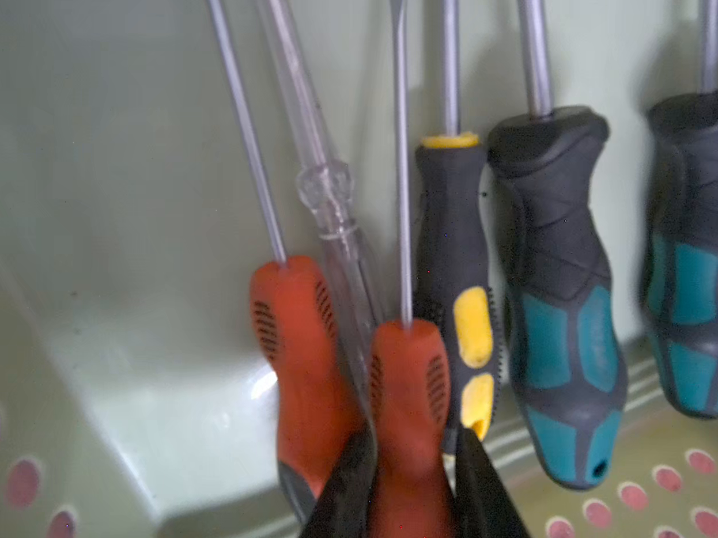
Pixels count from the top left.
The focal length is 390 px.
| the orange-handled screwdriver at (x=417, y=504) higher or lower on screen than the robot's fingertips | lower |
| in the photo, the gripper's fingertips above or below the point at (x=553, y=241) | below |
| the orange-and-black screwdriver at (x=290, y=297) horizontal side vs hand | left |
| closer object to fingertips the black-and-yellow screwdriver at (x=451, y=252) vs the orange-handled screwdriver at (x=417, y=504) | orange-handled screwdriver |
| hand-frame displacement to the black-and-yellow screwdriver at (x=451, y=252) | 0.8 cm right, 3.8 cm up, 1.9 cm forward |
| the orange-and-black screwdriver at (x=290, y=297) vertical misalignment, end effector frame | 3.1 cm up |
